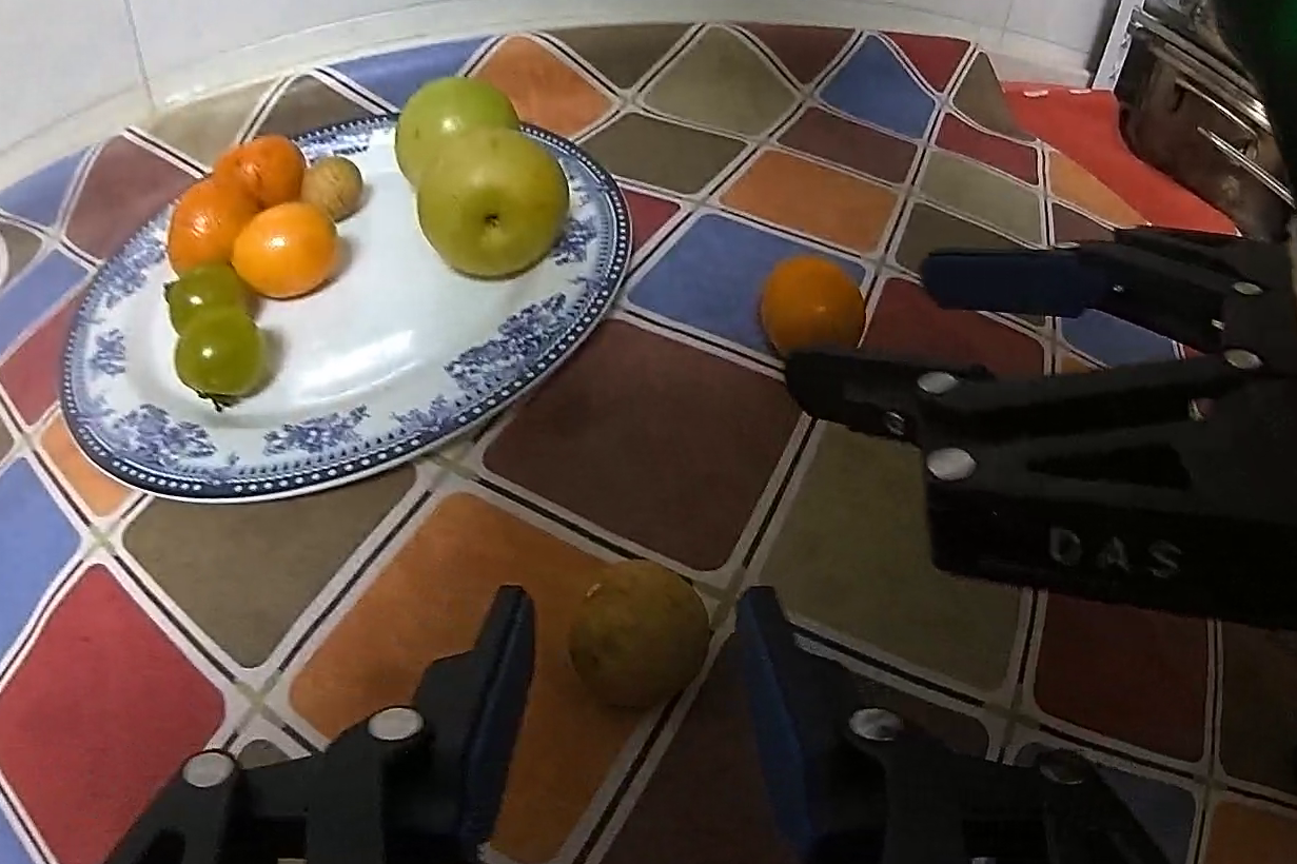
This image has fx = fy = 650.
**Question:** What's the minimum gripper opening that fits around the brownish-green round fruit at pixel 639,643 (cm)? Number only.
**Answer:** 2.6

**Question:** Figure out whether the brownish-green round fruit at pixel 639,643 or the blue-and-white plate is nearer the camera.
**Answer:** brownish-green round fruit

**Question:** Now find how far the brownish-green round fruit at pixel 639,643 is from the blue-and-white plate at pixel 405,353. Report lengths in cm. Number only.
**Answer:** 11.6

